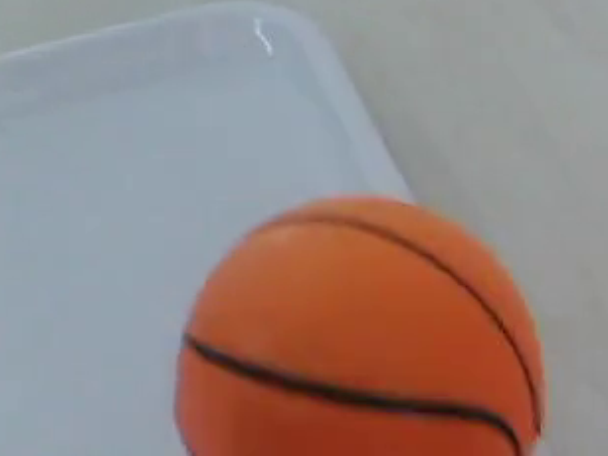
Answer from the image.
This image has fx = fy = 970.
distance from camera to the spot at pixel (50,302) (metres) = 0.229
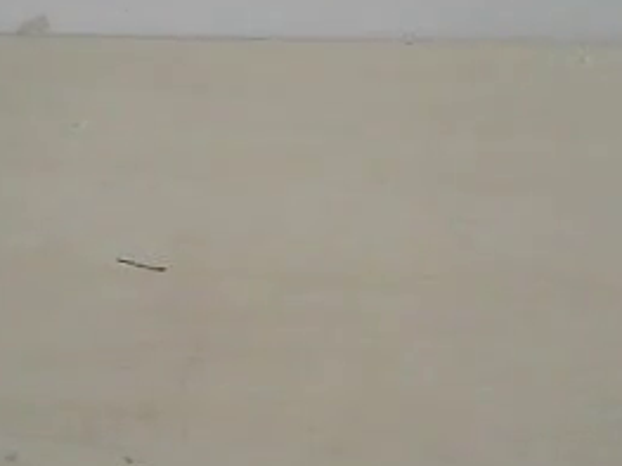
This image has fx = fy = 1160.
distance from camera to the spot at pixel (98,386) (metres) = 0.413
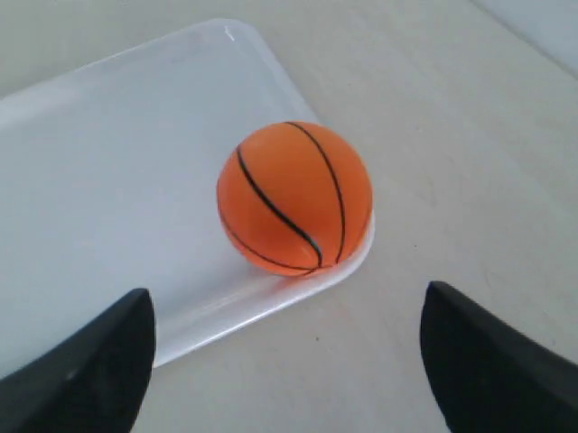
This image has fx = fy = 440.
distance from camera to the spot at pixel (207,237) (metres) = 0.205
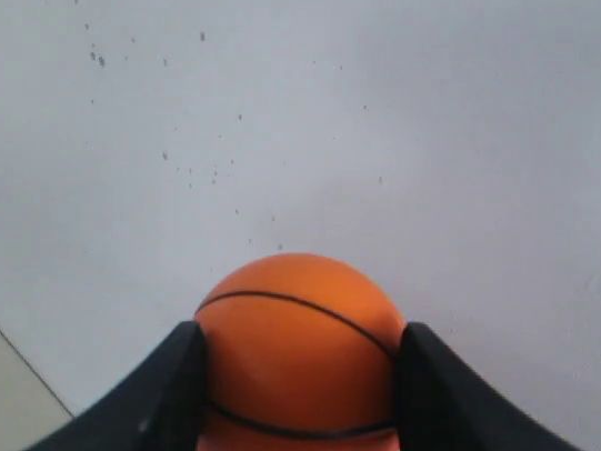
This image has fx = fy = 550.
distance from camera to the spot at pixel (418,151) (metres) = 0.196
